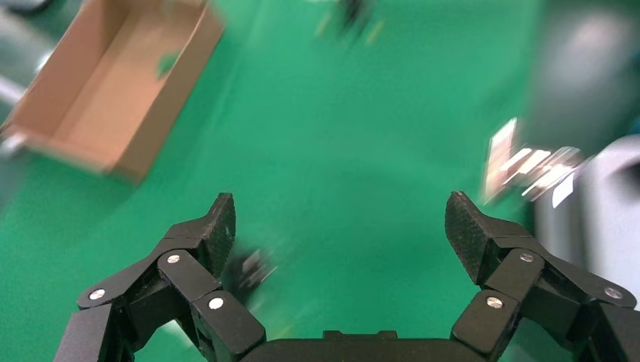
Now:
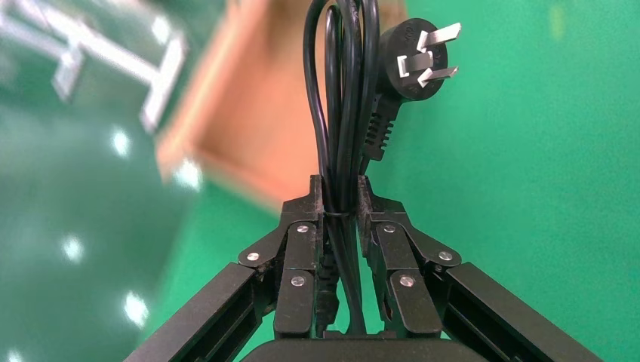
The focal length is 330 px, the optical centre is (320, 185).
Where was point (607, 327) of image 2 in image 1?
[339, 245]
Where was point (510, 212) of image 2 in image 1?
[280, 169]
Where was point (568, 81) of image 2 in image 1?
[319, 76]
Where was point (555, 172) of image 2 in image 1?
[310, 138]
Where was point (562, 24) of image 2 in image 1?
[317, 39]
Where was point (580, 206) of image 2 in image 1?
[325, 160]
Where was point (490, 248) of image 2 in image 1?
[264, 198]
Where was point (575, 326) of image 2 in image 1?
[320, 249]
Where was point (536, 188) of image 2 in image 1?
[297, 150]
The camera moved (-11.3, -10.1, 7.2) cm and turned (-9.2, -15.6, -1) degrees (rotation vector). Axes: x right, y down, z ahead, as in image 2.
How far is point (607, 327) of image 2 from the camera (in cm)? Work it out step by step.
Match in image 1: (339, 245)
Lens distortion: small
Corrected for the turn = (339, 245) rotated by (9.2, 15.6, 1) degrees = (431, 194)
Disparity in x = 431 − 607 = -176 px
Pixels from centre = 431 − 320 = 111 px
Depth = (focal length × move right − pixels from centre × move ahead) ÷ disparity = (330 × (-11.3) − 111 × 7.2) ÷ (-176) = (-3729 − 799.2) ÷ (-176) = -4528.2 ÷ (-176) = 25.7 cm
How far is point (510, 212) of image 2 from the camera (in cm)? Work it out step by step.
Match in image 1: (280, 169)
Lens distortion: small
Corrected for the turn = (280, 169) rotated by (9.2, 15.6, 1) degrees = (372, 115)
Disparity in x = 372 − 510 = -138 px
Pixels from centre = 372 − 320 = 52 px
Depth = (focal length × move right − pixels from centre × move ahead) ÷ disparity = (330 × (-11.3) − 52 × 7.2) ÷ (-138) = (-3729 − 374.4) ÷ (-138) = -4103.4 ÷ (-138) = 29.7 cm
